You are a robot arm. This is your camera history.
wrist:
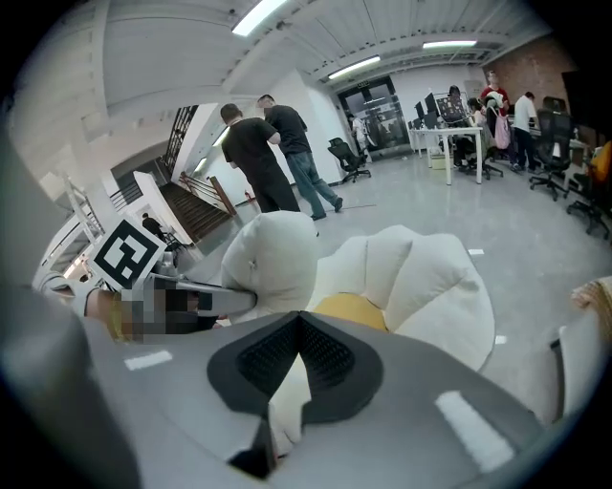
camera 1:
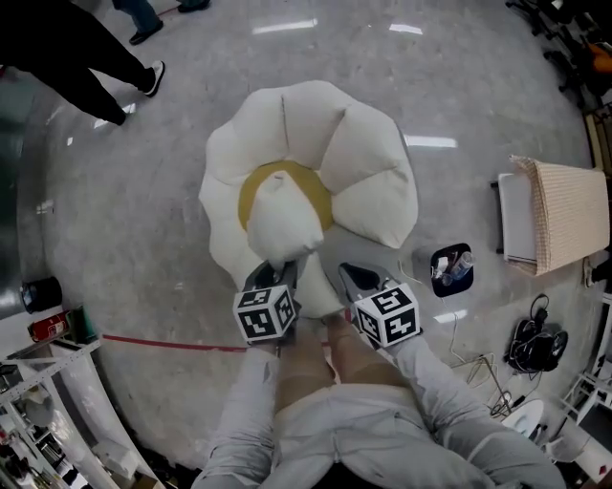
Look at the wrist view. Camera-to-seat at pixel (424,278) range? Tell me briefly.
1.0 feet, roughly.
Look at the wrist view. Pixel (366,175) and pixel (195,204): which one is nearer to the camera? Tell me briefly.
Pixel (366,175) sits closer.
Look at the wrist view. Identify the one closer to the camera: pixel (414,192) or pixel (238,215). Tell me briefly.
pixel (414,192)
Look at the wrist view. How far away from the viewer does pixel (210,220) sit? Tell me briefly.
Roughly 12.6 feet from the viewpoint.
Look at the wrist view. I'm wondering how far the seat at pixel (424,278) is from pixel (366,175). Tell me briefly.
My estimate is 10.8 feet.
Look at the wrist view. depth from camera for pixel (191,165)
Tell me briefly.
Close to 14.1 feet.
